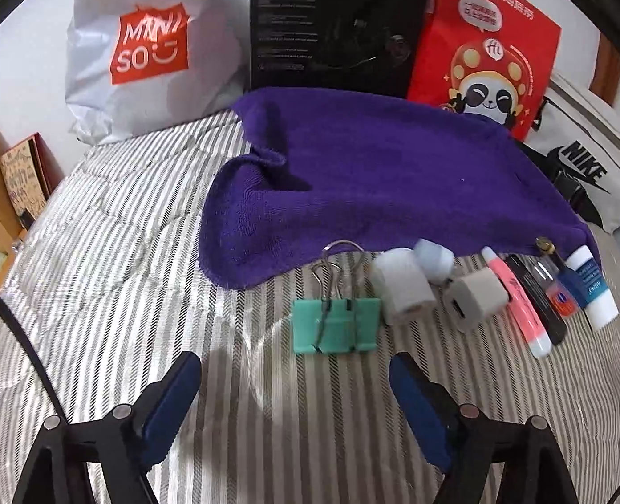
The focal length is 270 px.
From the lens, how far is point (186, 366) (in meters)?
0.09

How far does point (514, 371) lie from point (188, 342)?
190 mm

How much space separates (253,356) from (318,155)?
6.90 inches

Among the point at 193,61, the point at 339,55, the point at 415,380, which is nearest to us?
the point at 415,380

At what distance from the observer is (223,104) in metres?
0.30

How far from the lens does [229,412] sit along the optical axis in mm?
103

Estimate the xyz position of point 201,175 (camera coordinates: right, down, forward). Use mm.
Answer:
(-90, -66, 213)

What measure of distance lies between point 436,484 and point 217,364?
0.12m

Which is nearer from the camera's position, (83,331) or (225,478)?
(225,478)

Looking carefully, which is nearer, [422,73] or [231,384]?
[231,384]

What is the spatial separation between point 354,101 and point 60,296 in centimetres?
33.5

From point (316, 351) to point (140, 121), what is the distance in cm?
31.0

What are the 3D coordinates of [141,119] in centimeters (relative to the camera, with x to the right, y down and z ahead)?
(-19.0, -16.0, 24.7)

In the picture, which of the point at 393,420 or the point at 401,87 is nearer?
the point at 393,420

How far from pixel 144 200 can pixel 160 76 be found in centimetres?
14.2

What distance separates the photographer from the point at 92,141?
24.9 cm

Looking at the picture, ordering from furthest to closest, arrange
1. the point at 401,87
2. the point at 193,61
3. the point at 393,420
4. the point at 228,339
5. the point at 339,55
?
the point at 401,87
the point at 339,55
the point at 193,61
the point at 228,339
the point at 393,420

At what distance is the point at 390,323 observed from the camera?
5.17 inches

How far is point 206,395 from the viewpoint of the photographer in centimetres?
10.7

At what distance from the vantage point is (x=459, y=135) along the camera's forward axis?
0.30 metres

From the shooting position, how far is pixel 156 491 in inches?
2.79

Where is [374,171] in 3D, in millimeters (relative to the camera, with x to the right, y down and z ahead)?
(54, -69, 221)

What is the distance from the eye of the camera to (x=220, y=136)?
26.1 cm
